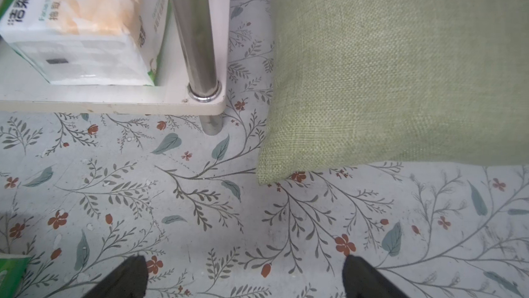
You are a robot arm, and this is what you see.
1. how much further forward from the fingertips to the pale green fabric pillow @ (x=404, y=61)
9.4 cm or so.
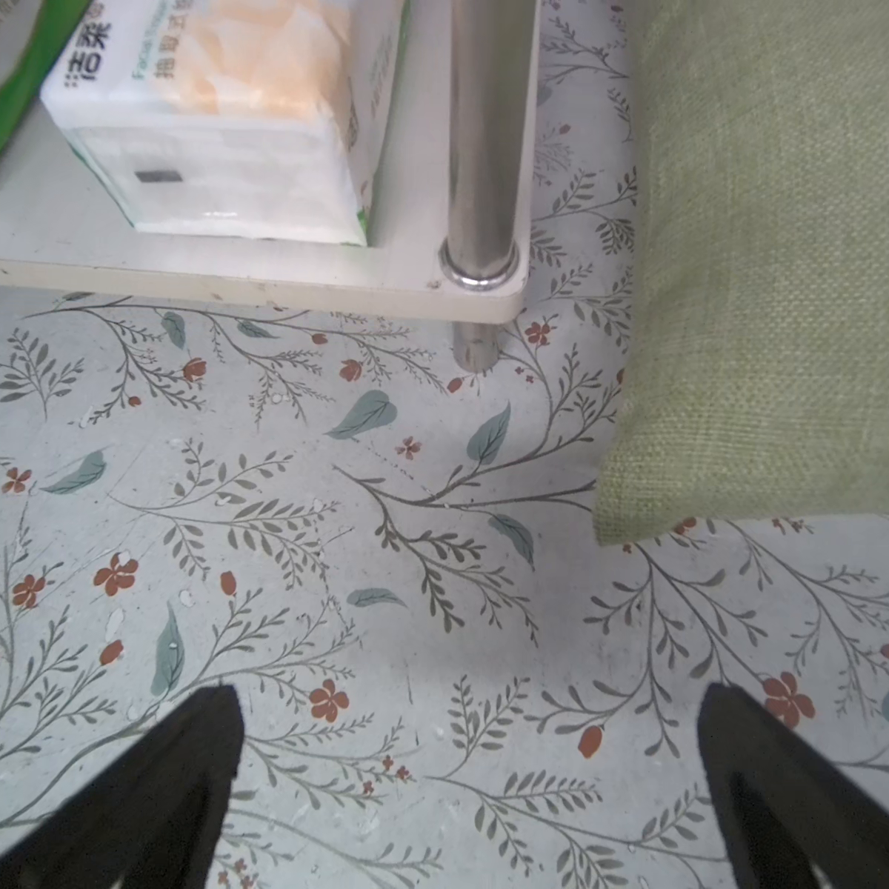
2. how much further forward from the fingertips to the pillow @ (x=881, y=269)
8.3 cm or so.
